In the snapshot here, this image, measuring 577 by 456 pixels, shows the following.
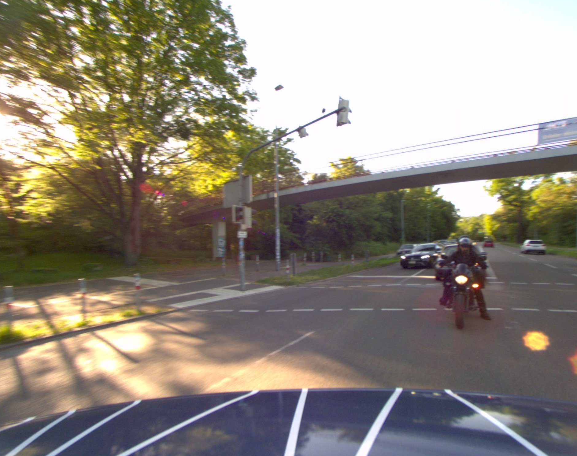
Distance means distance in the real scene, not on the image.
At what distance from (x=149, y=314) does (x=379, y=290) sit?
23.1 ft

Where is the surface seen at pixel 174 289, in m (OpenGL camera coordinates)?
(-4.50, -2.48, -11.31)

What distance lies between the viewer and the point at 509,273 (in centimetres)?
1171

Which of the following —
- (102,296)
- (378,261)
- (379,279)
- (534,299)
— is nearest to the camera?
(534,299)

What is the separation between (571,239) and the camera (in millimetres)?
36255

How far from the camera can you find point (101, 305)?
8.65 meters

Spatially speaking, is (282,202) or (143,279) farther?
(282,202)

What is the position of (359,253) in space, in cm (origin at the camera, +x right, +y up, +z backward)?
(742, -260, -2812)

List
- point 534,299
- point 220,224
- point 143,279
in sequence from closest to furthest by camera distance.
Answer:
point 534,299 < point 143,279 < point 220,224

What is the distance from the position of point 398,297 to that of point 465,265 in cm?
286

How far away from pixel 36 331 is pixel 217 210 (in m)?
19.9

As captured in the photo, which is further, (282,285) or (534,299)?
(282,285)

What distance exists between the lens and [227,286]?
38.1 ft

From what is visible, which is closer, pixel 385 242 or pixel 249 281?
pixel 249 281

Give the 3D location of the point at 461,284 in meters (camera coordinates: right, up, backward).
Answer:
(3.15, -1.03, -4.79)

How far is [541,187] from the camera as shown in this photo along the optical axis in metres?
48.0

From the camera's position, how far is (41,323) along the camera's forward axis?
22.6ft

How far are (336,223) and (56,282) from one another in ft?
64.2

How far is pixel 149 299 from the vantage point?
9346mm

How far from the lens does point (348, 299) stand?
7.99 meters

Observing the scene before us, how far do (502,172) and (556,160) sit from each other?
2.18 metres

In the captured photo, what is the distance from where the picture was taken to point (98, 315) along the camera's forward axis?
752 centimetres

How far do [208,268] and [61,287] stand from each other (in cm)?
782
